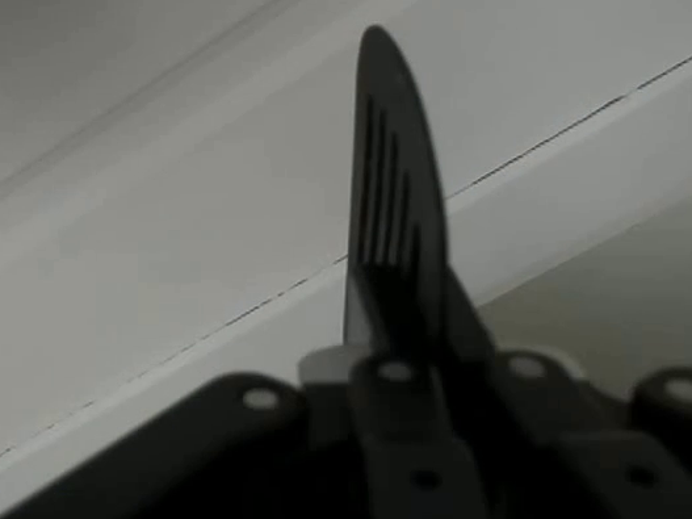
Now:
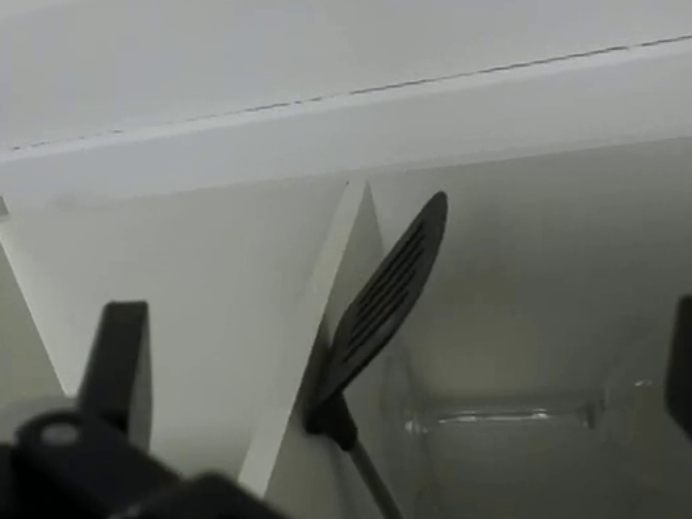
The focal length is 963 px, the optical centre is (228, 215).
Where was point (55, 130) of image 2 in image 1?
[17, 429]
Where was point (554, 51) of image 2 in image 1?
[544, 131]
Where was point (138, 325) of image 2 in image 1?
on the gripper
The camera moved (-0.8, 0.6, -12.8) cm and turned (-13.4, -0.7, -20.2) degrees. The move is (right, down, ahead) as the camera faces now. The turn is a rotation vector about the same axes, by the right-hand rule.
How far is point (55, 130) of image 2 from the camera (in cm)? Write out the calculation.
In image 1: (17, 429)
Lens distortion: small
With the camera's turn undone = (17, 429) rotated by (13.4, 0.7, 20.2) degrees = (11, 123)
Parallax in x = 11 - 55 = -44 px
Pixels from centre = 11 - 228 = -217 px
Depth = (focal length × move right - pixels from centre × move ahead) / parallax = (963 × (-0.8) - (-217) × (-12.8)) / (-44) = (-770.4 - 2777.6) / (-44) = -3548 / (-44) = 80.6 cm
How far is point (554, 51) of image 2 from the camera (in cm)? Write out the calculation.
In image 1: (544, 131)
Lens distortion: small
With the camera's turn undone = (544, 131) rotated by (13.4, 0.7, 20.2) degrees = (618, 23)
Parallax in x = 618 - 554 = 64 px
Pixels from centre = 618 - 228 = 390 px
Depth = (focal length × move right - pixels from centre × move ahead) / parallax = (963 × (-0.8) - 390 × (-12.8)) / 64 = (-770.4 - (-4992)) / 64 = 4221.6 / 64 = 66.0 cm
